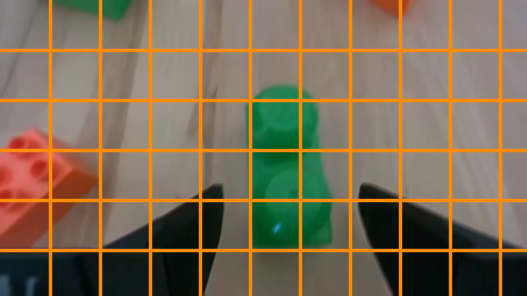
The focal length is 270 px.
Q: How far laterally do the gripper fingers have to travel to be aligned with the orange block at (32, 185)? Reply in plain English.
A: 10.6 cm to the left to line up with the orange block at (32, 185).
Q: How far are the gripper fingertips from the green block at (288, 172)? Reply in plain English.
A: 2.2 cm from the fingertips.
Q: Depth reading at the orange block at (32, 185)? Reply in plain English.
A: The camera is 10.9 cm from the orange block at (32, 185).
